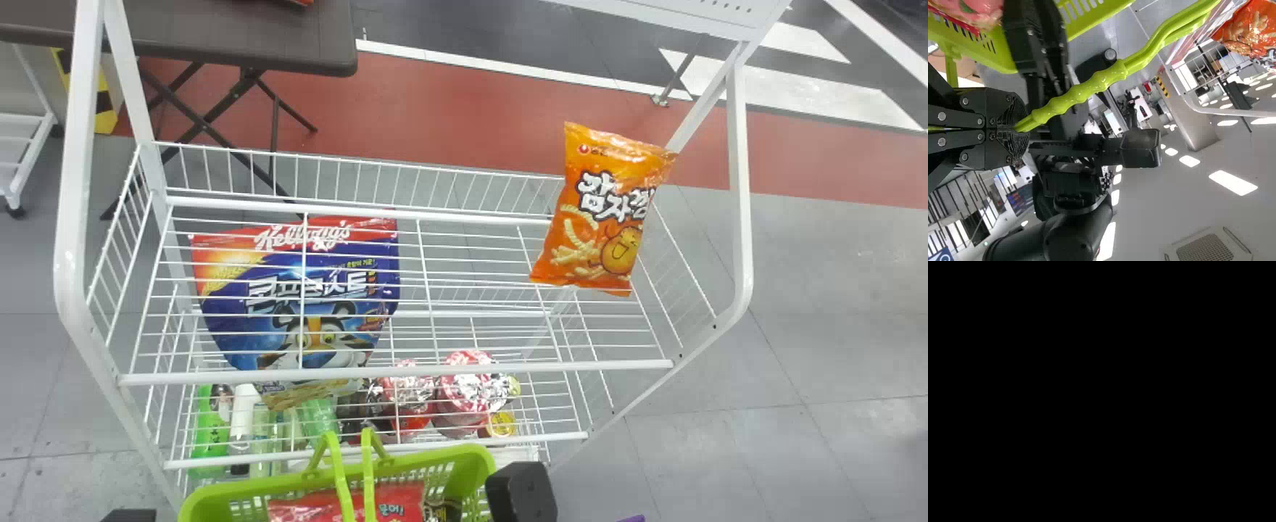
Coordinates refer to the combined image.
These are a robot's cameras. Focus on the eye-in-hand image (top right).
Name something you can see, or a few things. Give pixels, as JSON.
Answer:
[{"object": "bright green plastic basket handles", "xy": [1115, 75]}]

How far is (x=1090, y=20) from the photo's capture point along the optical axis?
0.319 m

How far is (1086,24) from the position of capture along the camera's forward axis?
0.322m

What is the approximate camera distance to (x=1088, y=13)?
31.9 cm
